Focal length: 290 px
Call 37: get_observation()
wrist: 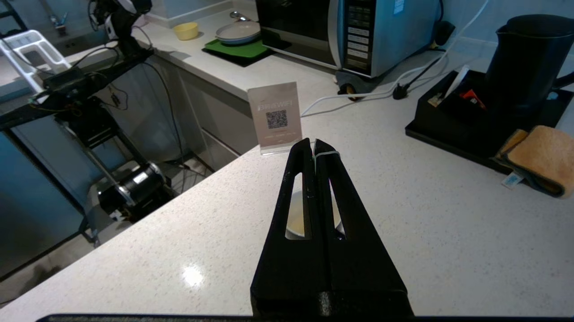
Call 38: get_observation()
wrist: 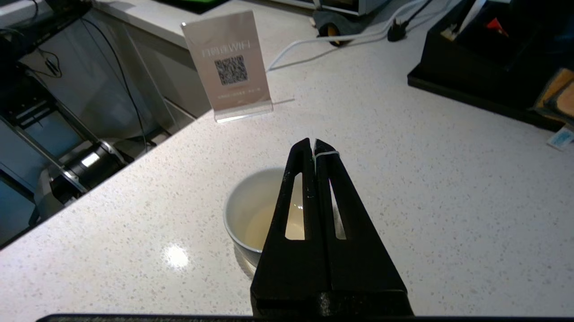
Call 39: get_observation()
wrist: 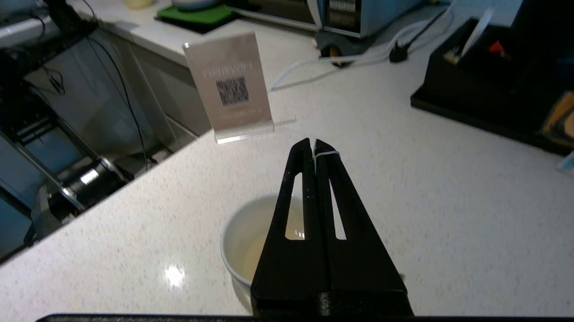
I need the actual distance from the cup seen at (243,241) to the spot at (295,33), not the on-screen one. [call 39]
61.7 centimeters
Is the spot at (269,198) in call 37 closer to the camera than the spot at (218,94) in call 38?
no
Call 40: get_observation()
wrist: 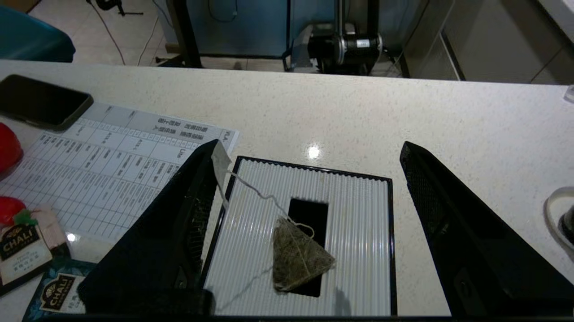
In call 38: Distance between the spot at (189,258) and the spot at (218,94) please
24.9 centimeters
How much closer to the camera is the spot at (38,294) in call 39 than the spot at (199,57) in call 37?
78.5 centimeters
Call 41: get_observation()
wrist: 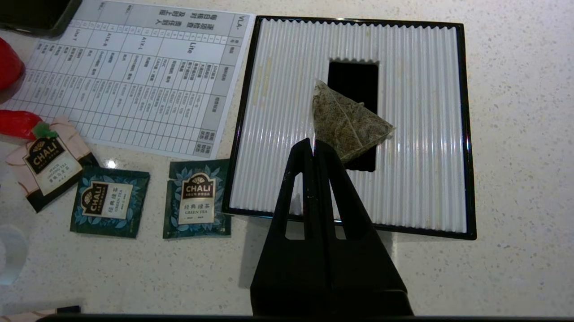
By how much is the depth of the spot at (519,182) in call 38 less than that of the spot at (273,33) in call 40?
141.5 centimeters
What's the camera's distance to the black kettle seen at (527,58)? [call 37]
56.2 centimeters
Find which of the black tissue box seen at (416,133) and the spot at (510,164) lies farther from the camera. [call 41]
the spot at (510,164)
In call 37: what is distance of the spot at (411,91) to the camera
76.1 centimeters
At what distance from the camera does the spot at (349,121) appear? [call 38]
43.6 centimeters
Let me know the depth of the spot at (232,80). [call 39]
41.4 centimeters
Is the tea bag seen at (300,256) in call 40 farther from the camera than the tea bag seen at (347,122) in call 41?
yes
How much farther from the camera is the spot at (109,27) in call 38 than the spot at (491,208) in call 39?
77.9 centimeters
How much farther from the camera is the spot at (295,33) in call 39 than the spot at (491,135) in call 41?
40.9 centimeters
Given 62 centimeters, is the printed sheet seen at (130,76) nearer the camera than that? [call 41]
yes
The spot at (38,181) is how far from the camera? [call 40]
40.8 centimeters
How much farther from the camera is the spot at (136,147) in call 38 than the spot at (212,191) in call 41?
99.7 centimeters
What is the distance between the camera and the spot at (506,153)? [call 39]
38.6 centimeters
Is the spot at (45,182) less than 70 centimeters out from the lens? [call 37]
no
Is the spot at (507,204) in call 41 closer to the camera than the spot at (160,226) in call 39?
yes
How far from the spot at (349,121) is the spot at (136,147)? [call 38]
117.5 centimeters
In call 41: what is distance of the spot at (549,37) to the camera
33.1 centimeters
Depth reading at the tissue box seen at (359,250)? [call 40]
21.5 centimeters
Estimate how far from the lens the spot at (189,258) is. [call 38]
32.0 centimeters
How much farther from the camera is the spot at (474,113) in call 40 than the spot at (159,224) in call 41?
15.9 centimeters
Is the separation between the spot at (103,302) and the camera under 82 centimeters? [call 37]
yes
